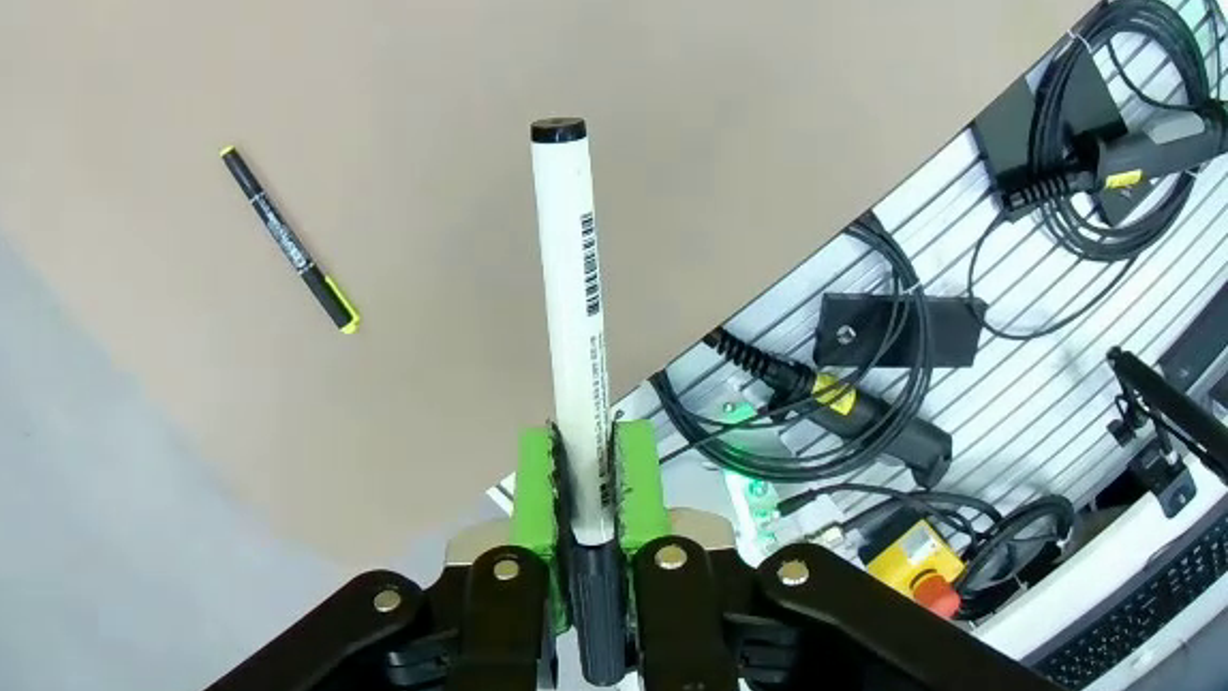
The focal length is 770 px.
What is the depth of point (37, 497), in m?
1.657
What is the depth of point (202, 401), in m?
0.493
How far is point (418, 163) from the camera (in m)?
0.433
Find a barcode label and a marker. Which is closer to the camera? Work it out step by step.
Barcode label: pixel (589, 219), depth ≈ 12.7 cm
Marker: pixel (321, 285), depth ≈ 45.3 cm
Comparison: 12.7 < 45.3
Closer to the camera: barcode label
